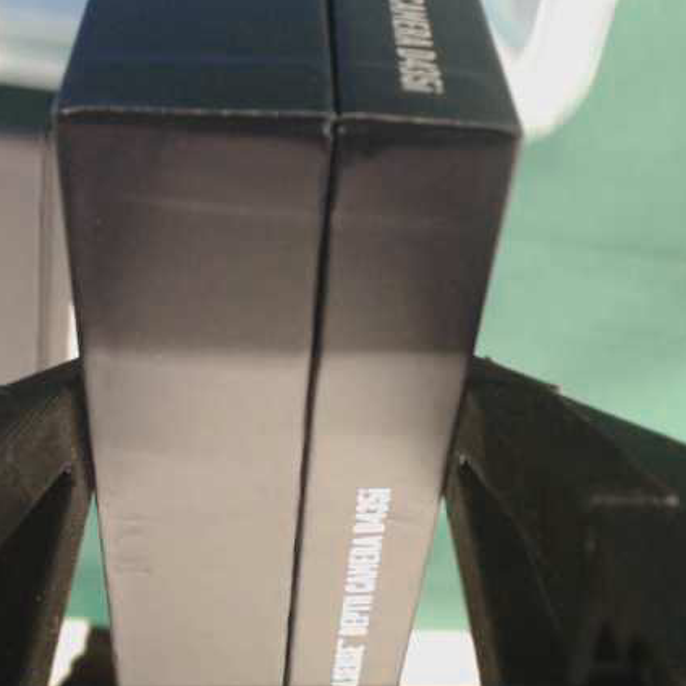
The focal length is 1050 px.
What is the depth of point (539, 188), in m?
0.436
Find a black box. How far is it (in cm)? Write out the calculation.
Location: (279, 348)
Edges: (78, 317), (479, 317)
Size in pixels = 479 − 78 = 401 px
Actual size ≈ 4.7 cm
Depth = focal length × actual size ÷ size in pixels = 1050 × 4.7 ÷ 401 = 12.3 cm
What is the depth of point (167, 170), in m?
0.107
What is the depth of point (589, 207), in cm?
43.9
